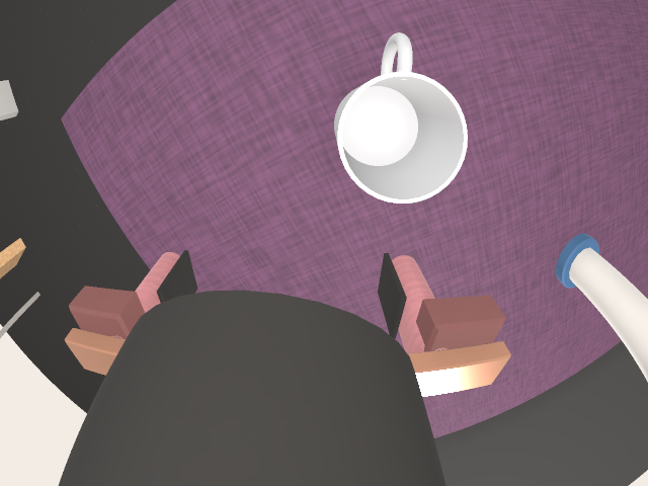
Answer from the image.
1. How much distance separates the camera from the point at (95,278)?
127.6 cm
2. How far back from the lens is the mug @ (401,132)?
25.5 cm
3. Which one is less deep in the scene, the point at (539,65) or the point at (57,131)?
the point at (539,65)
